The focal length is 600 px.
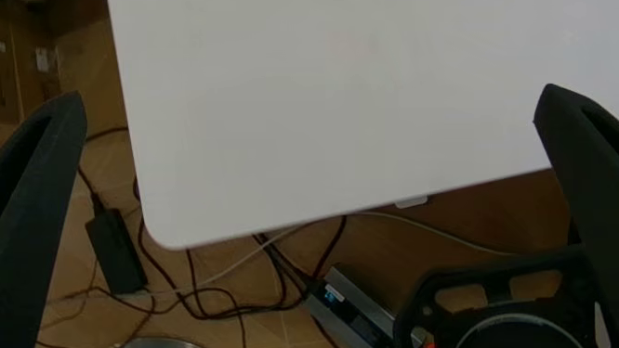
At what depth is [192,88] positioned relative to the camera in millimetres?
492

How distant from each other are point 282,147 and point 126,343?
40.19 inches

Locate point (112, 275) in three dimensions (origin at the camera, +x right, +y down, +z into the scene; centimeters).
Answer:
(-44.1, 22.5, 133.2)

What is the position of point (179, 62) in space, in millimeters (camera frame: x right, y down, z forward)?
(-110, -94, 496)

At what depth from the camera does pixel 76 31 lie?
142.9cm

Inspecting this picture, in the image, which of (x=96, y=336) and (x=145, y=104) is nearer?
(x=145, y=104)

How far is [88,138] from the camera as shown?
139.4 cm

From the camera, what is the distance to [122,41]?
51.3 cm

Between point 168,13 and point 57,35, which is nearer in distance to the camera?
point 168,13

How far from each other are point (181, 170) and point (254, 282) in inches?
30.92

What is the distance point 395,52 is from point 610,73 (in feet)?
0.47

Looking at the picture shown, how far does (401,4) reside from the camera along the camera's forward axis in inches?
17.51

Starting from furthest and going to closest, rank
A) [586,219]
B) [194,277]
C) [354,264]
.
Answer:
1. [194,277]
2. [354,264]
3. [586,219]

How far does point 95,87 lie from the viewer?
1.41m

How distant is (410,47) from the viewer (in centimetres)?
44.2

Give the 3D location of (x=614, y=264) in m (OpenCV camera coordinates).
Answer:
(0.050, 0.015, 0.103)

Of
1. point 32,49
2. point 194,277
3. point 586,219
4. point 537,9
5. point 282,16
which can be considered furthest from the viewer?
point 32,49

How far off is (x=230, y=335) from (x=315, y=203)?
0.87 metres

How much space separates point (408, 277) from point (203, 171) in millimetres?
756

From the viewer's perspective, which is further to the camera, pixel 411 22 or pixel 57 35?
pixel 57 35

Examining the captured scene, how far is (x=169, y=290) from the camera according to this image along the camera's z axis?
130.0 centimetres

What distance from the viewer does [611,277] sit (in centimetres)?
10.4

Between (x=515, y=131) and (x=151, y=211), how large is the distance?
0.951ft
